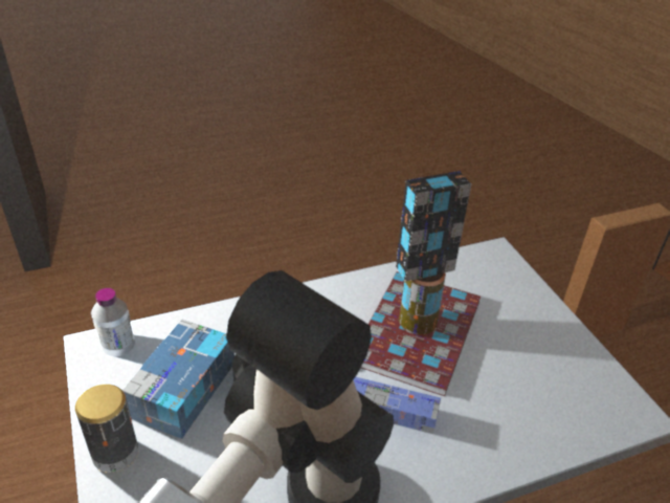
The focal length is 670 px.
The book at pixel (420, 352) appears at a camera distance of 1115 millimetres.
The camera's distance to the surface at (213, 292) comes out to 2385 millimetres.
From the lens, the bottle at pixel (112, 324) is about 1062 millimetres away.
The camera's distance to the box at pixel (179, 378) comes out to 991 millimetres.
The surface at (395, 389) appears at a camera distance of 1028 millimetres.
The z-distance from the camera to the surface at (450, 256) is 1067 millimetres.
